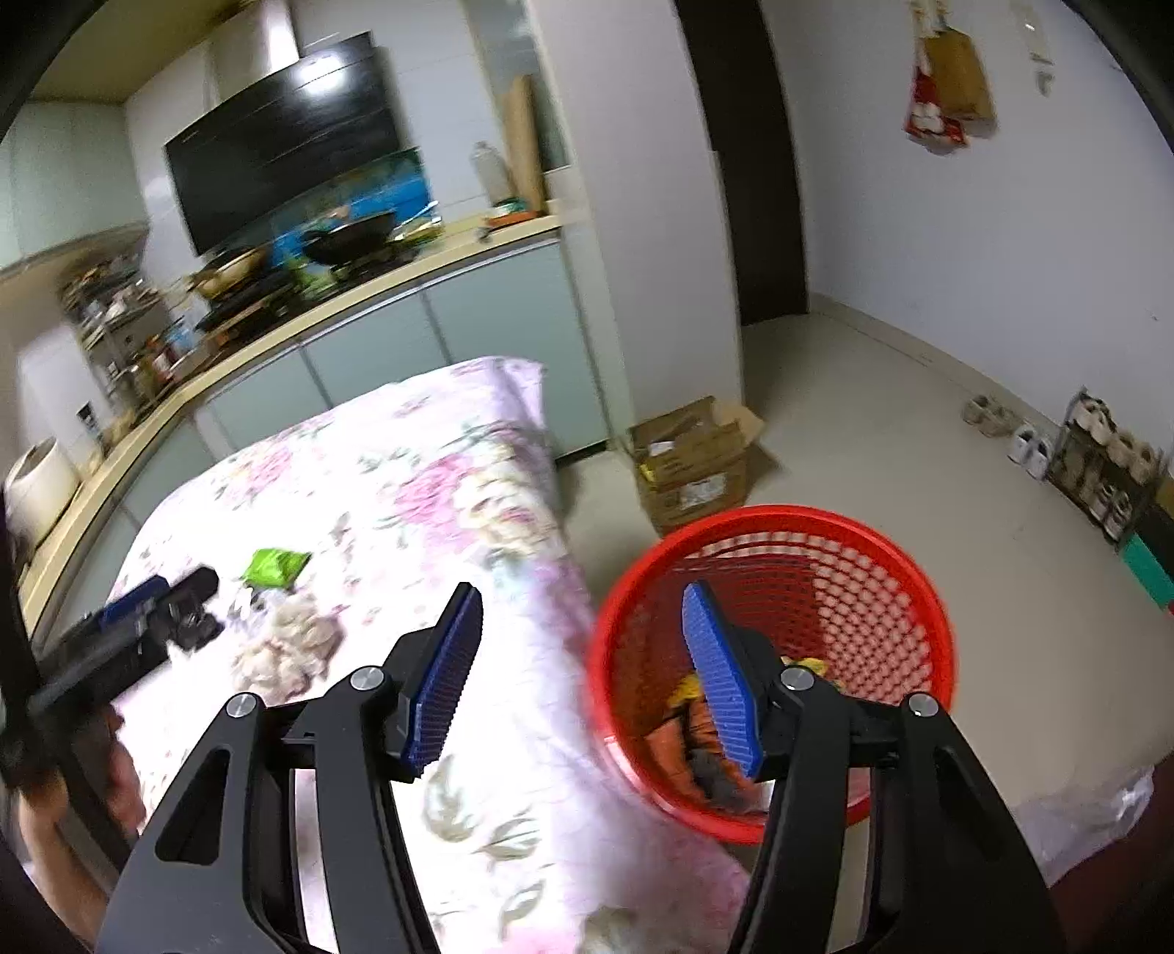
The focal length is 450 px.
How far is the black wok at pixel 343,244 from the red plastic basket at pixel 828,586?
53.0 inches

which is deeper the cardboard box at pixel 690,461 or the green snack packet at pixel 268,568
the cardboard box

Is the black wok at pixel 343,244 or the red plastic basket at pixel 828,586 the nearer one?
the red plastic basket

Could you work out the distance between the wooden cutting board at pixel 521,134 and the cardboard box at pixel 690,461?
37.1 inches

